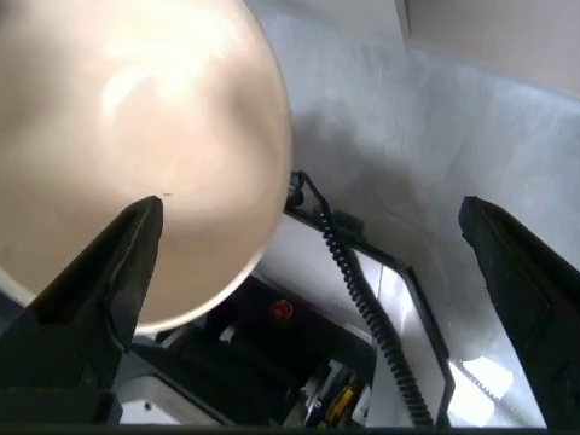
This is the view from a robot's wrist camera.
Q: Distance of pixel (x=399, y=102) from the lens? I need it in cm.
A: 65.9 centimeters
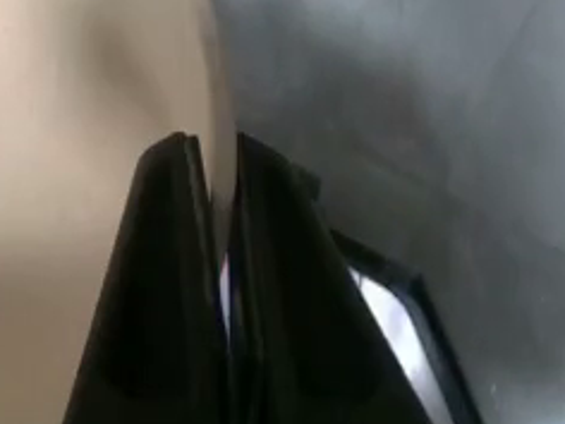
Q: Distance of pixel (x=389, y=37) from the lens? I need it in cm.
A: 65.4 centimeters
